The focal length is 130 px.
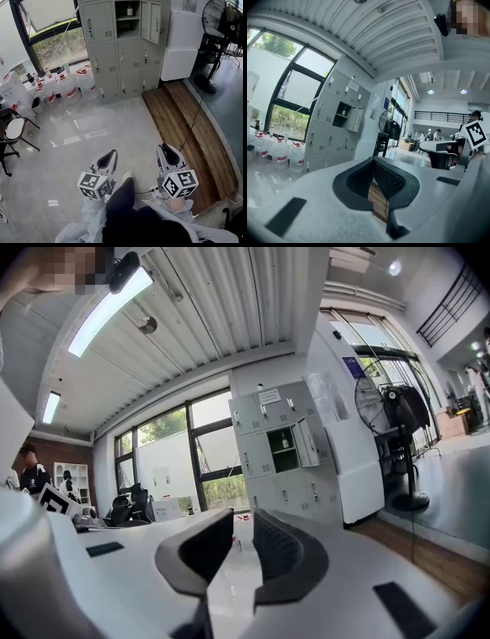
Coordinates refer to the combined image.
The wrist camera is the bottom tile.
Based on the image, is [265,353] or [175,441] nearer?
[265,353]

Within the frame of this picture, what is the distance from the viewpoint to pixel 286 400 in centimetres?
128.9

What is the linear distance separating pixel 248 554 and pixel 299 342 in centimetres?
297.1

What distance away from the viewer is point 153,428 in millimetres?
2529

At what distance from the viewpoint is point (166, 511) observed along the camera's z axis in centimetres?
150.1

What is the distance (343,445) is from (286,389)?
2.710 feet

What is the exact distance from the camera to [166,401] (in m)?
2.17

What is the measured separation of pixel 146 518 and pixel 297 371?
3.44 m

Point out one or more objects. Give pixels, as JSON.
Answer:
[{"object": "lockers", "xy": [277, 459]}]

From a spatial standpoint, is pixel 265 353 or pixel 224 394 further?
pixel 224 394

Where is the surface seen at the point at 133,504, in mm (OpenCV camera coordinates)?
(-1404, 779, 1181)

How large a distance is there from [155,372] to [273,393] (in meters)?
2.05

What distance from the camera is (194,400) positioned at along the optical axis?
237.0cm

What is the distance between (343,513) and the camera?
989 millimetres

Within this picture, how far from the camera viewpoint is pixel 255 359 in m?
1.90

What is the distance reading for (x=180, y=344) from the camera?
4.805 feet

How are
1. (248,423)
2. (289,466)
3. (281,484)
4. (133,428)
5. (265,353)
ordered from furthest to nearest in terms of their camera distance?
1. (133,428)
2. (265,353)
3. (289,466)
4. (248,423)
5. (281,484)

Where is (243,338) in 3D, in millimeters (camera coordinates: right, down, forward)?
(-7, -1628, 1680)
